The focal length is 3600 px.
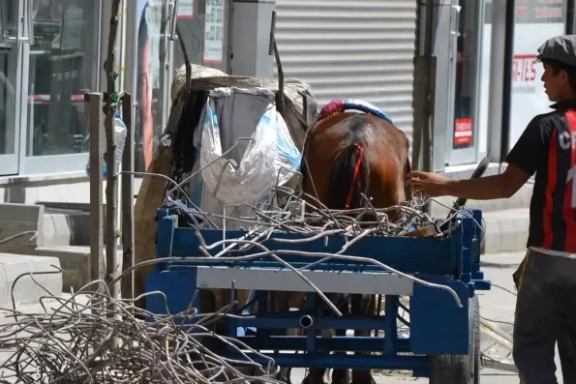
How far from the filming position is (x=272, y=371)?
1489 centimetres

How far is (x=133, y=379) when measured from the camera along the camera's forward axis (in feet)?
45.4

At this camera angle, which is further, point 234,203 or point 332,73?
point 332,73

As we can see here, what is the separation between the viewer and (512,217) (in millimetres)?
35865

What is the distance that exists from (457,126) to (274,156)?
2140 cm

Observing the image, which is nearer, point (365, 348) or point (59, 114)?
point (365, 348)

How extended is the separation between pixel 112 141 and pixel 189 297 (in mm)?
3877

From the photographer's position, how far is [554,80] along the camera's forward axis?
1536cm

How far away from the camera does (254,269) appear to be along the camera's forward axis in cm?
1533

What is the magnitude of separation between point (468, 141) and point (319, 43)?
202 inches

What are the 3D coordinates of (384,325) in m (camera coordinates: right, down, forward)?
(0.43, 0.59, 15.89)

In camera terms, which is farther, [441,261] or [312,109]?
[312,109]

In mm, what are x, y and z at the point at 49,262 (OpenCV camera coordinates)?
(-1558, 462, 23568)

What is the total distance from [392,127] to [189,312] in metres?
3.74

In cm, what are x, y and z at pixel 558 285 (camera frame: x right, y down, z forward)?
(113, 39, 1505)

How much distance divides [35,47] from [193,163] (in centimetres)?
915

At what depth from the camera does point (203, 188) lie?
18.6 m

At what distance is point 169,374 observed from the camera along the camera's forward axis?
13549 millimetres

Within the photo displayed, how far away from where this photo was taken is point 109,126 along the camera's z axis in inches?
761

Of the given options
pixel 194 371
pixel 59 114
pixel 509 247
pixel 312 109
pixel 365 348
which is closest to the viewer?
pixel 194 371

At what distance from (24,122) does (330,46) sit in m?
8.23

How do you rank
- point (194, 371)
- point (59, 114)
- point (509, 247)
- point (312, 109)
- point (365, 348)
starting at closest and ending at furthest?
point (194, 371)
point (365, 348)
point (312, 109)
point (59, 114)
point (509, 247)

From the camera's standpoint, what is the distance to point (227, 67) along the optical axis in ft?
109
